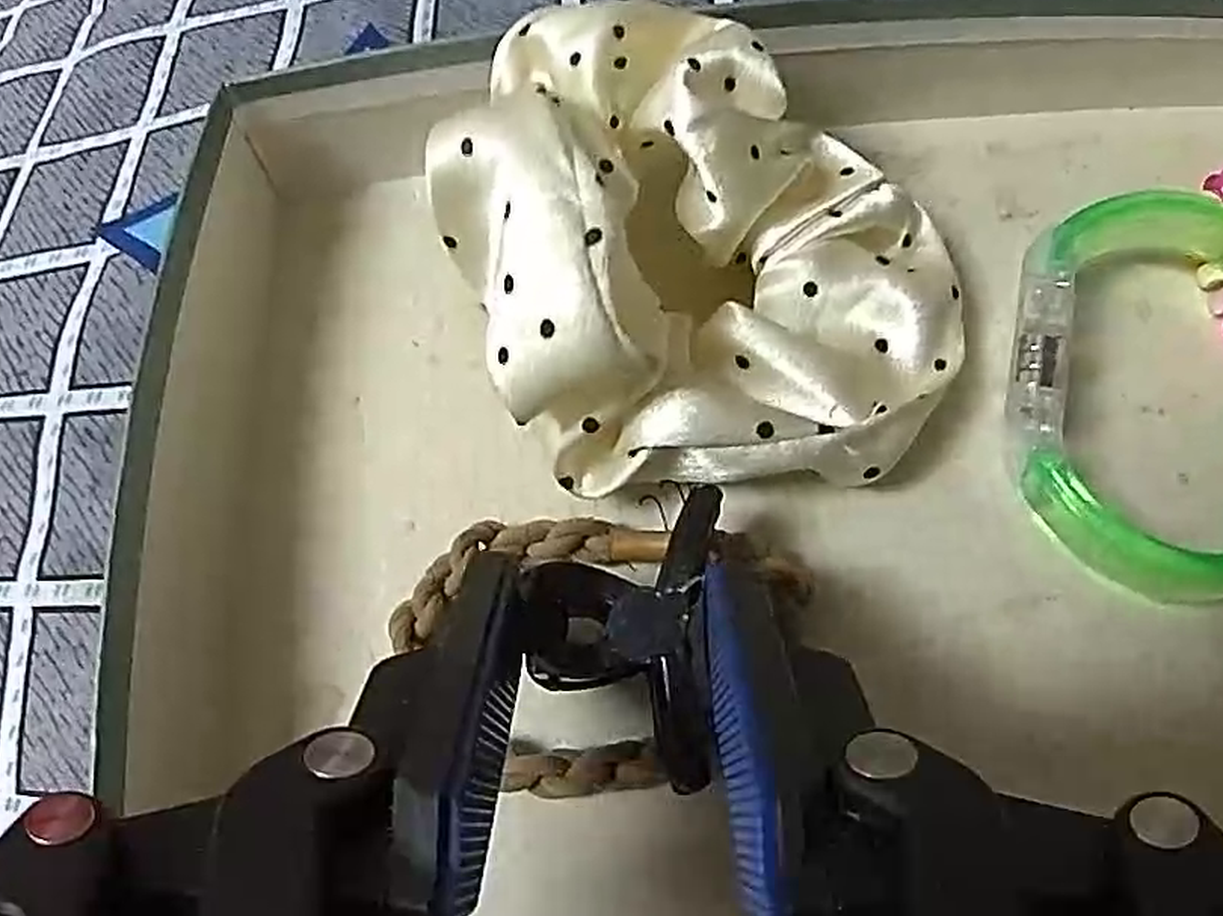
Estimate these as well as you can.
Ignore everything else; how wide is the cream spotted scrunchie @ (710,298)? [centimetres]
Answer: around 8.6 centimetres
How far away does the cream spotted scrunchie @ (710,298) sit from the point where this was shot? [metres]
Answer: around 0.149 metres
